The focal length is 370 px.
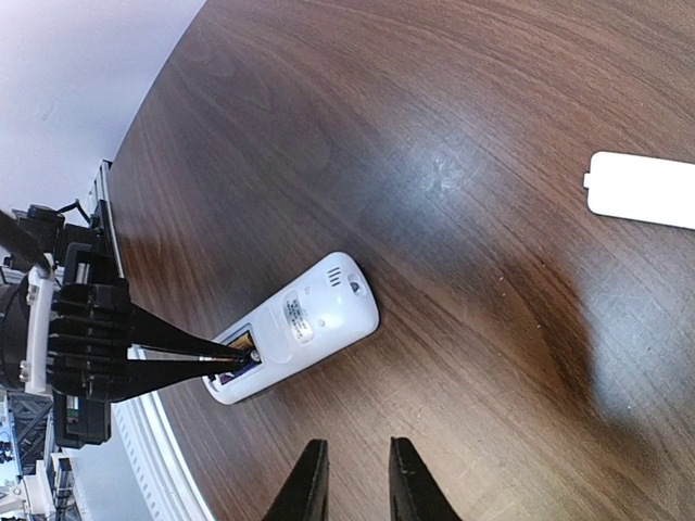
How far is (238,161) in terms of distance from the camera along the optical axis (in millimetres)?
281

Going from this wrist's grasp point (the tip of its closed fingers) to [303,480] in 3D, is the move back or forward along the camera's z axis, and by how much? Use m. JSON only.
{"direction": "back", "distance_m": 0.023}

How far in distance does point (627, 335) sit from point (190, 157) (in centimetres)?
37.1

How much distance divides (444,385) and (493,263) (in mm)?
60

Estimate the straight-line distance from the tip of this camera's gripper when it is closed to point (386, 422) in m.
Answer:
0.086

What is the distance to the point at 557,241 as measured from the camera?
0.140 metres

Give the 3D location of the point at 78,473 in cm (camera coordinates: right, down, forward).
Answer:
(-51.7, 40.6, 47.6)

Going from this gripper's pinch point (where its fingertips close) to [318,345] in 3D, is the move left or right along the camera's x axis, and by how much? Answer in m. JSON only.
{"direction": "left", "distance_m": 0.019}

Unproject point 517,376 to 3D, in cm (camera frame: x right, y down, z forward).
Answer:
(7.0, 5.0, 14.1)

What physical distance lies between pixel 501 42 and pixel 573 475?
0.215 m

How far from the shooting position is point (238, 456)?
0.229m

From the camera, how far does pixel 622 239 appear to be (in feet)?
0.405

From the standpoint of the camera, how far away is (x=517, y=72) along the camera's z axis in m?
0.160

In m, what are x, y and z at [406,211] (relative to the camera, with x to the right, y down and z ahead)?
(0.028, -0.024, 0.186)

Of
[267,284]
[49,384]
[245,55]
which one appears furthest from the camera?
[245,55]

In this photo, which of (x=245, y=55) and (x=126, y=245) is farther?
(x=126, y=245)

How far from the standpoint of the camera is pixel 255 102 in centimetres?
28.4

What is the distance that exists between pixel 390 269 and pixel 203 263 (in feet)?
0.566

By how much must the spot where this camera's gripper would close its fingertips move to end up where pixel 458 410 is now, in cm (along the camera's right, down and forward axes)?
(4.6, 1.4, 6.0)

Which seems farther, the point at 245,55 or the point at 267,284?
the point at 245,55

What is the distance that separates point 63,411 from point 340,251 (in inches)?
6.92

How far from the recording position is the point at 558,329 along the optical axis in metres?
0.134

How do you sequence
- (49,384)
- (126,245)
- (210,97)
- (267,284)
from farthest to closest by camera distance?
(126,245) > (210,97) > (267,284) > (49,384)

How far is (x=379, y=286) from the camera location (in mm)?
187

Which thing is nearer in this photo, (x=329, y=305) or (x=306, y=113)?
(x=329, y=305)

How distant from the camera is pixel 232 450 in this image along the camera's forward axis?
23.3 centimetres
